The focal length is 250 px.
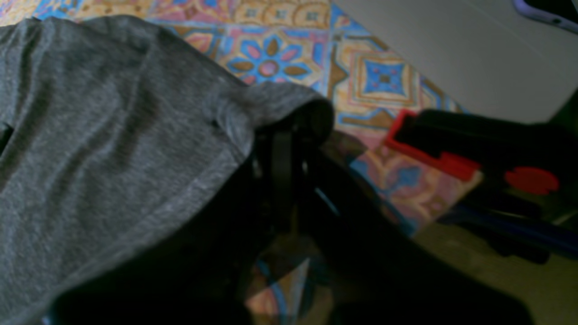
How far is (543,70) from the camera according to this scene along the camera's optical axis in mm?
178

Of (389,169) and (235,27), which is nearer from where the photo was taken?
(389,169)

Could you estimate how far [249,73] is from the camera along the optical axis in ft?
0.66

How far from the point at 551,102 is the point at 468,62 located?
0.06m

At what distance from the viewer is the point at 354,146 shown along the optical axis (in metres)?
0.17

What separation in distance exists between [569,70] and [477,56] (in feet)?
0.21

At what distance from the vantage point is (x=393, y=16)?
20.8 centimetres

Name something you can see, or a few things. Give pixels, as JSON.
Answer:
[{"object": "hem", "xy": [252, 109]}]

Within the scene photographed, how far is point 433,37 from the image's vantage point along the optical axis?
0.644ft

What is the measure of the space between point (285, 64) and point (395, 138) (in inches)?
4.08

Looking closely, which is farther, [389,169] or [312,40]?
[312,40]

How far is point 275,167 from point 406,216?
10.1cm

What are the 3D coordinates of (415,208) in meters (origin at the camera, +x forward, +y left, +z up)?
(0.150, -0.076, -0.028)

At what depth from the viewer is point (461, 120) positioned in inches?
5.29

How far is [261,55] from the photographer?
206mm

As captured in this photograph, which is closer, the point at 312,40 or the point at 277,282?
the point at 277,282

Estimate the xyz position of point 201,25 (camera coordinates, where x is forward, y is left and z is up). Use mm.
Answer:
(227, 81, 126)

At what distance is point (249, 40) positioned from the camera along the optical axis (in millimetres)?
213
